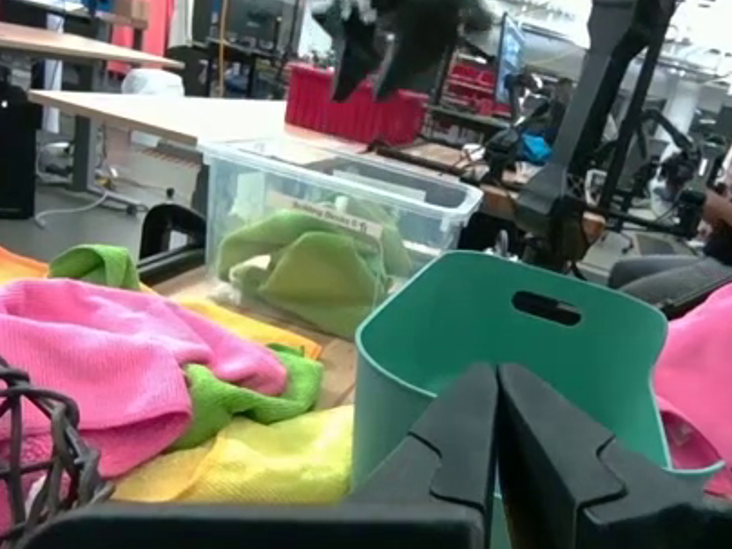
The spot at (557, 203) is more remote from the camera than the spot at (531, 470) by 23 inches.
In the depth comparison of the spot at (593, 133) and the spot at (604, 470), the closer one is the spot at (604, 470).
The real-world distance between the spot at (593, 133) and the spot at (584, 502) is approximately 27 inches.
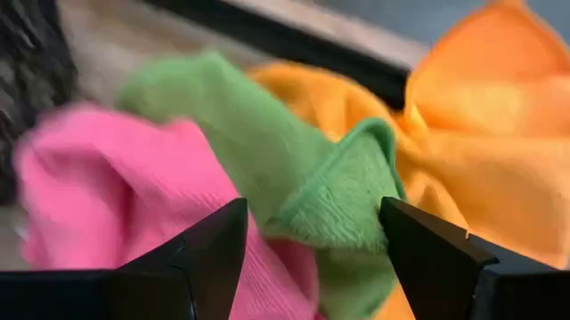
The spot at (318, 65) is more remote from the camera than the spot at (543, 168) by 2 inches.
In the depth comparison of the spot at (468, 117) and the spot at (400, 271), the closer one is the spot at (400, 271).
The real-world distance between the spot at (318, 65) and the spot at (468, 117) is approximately 4 inches.
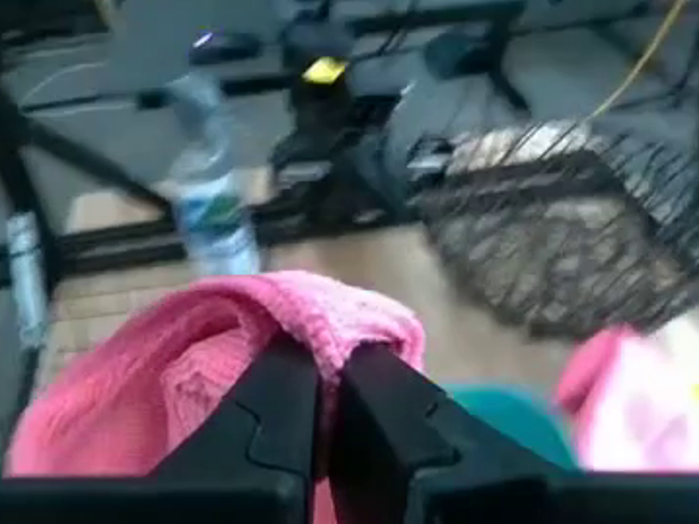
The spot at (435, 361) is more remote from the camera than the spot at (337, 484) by 23 inches.
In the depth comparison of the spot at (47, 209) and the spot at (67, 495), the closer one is the spot at (67, 495).
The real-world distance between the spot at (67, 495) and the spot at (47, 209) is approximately 30 inches.
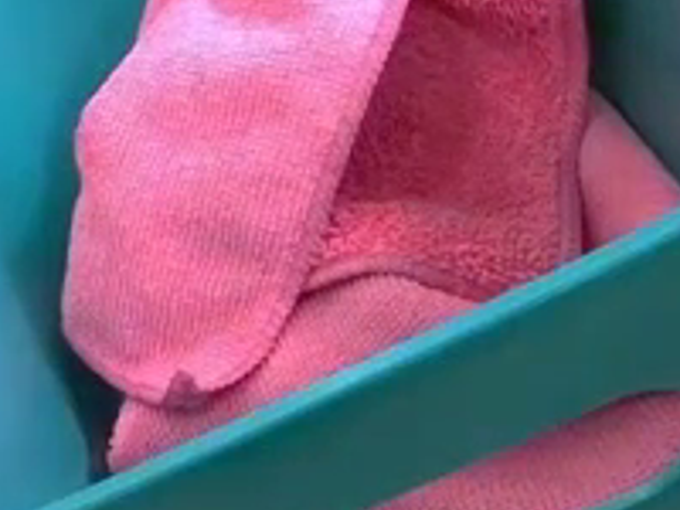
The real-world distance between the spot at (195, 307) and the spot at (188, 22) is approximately 3 inches.
